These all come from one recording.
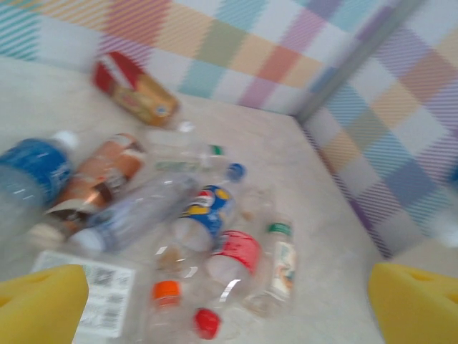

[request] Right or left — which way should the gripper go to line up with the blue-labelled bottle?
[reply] left
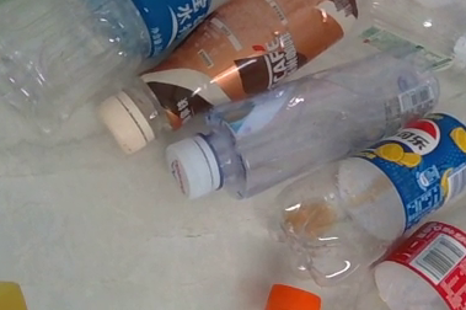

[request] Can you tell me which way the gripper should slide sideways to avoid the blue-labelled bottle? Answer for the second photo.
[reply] left
